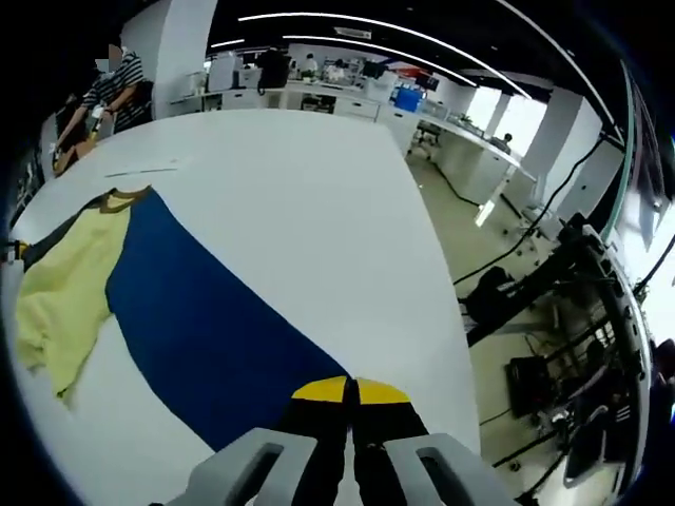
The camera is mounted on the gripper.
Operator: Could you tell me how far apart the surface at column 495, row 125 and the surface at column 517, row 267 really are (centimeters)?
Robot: It's about 397.5 cm.
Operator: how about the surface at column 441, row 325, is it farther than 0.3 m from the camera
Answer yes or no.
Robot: no
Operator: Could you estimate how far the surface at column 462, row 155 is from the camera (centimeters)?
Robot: Its depth is about 220.7 cm.
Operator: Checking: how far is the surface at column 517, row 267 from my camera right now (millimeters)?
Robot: It's 1734 mm away.
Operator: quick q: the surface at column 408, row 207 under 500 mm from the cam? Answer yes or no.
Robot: yes
